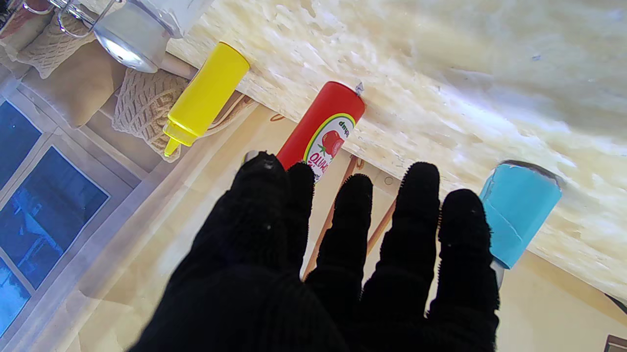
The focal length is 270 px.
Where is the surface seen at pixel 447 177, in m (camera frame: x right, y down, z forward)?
(0.150, -0.004, 0.294)

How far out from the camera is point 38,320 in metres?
0.46

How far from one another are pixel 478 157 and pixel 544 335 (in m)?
0.32

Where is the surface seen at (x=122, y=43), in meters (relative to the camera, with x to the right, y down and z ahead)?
(-0.117, -0.085, 0.164)

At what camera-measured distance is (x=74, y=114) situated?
0.59 meters

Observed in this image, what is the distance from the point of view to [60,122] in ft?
1.94

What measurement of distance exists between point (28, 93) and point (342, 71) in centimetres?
84.2

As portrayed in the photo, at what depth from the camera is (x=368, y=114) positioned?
10.37 inches

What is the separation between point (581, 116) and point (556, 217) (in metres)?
0.15

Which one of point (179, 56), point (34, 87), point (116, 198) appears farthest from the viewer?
point (34, 87)

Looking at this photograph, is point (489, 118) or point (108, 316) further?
point (108, 316)

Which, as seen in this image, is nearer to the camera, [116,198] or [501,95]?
[501,95]

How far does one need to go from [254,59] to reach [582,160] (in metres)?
0.30

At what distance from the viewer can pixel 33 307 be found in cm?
47.1

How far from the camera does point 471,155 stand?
0.22m

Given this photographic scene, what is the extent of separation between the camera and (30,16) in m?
0.75

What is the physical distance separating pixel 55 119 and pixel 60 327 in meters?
0.44

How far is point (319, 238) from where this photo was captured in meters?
0.46

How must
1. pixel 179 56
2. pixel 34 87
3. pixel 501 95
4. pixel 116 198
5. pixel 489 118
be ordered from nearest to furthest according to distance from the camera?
pixel 501 95, pixel 489 118, pixel 116 198, pixel 179 56, pixel 34 87

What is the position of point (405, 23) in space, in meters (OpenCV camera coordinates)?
(0.048, -0.079, 0.134)

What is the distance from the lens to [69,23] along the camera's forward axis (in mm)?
718

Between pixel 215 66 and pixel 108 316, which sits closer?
pixel 215 66

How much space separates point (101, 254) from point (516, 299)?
0.68 metres
